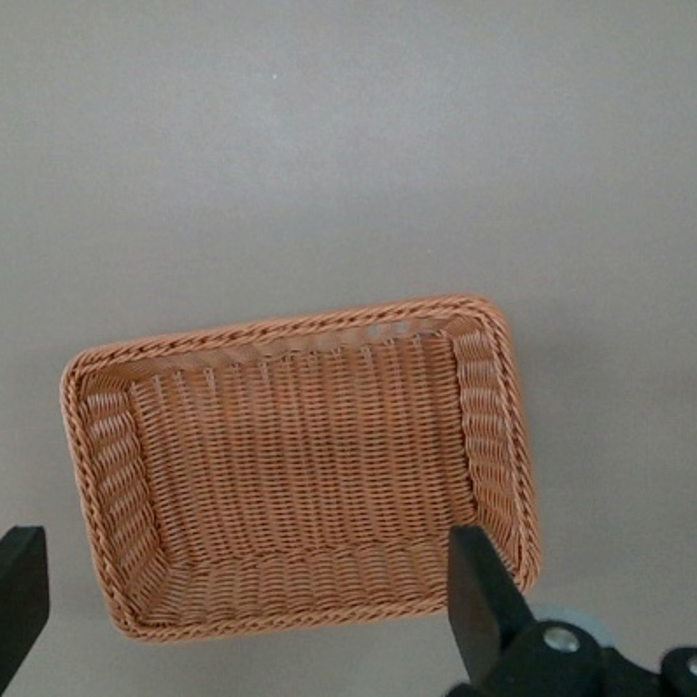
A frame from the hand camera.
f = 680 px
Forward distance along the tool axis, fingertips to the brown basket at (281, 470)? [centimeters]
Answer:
39.7 cm
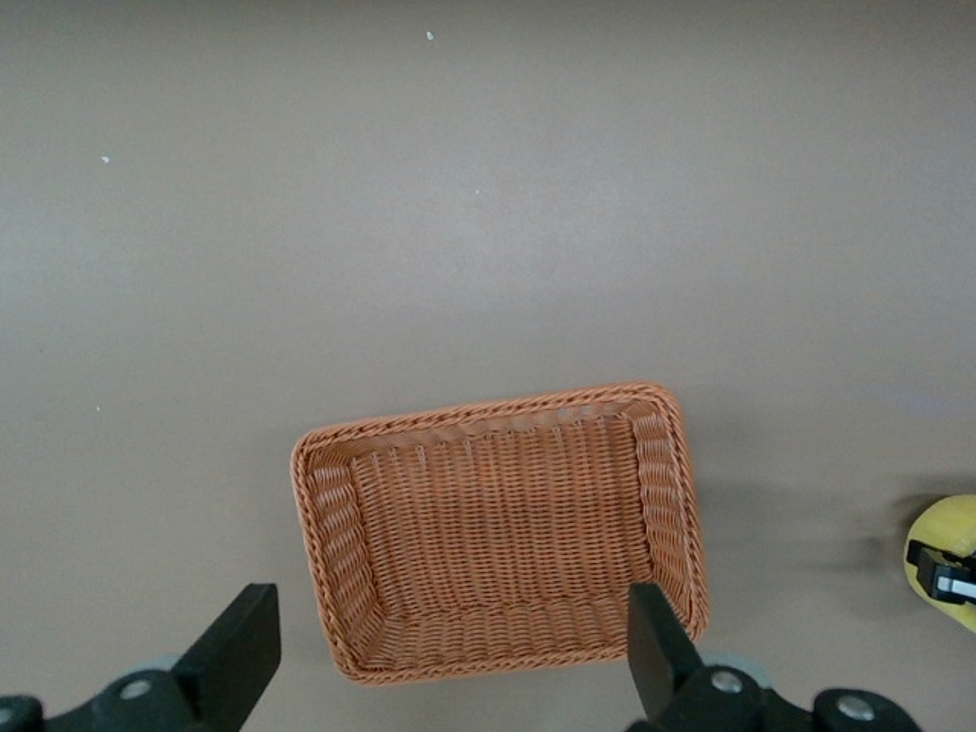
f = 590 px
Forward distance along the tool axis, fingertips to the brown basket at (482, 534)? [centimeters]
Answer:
39.7 cm
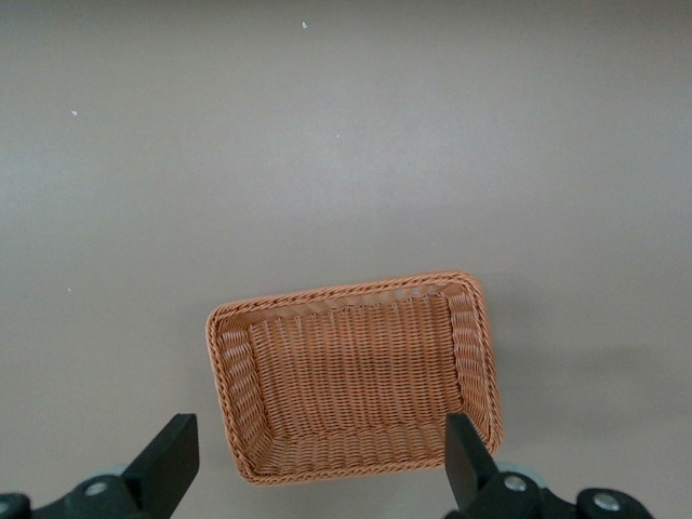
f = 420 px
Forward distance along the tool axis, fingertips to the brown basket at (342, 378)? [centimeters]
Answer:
39.7 cm
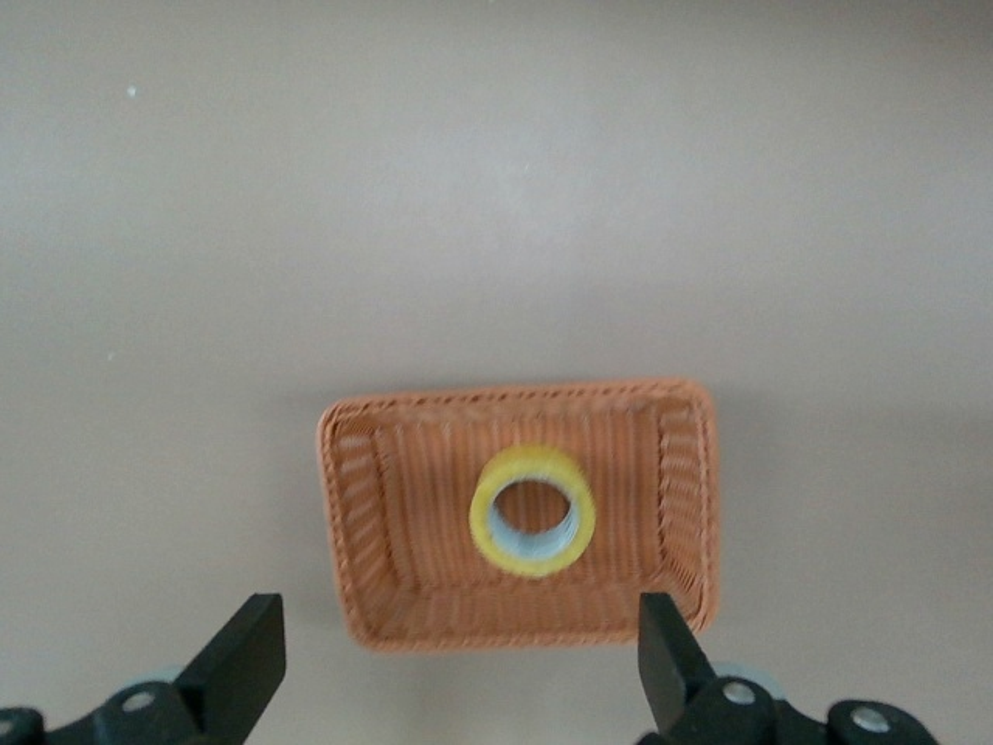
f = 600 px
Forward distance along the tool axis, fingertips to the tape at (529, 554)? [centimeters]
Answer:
37.8 cm
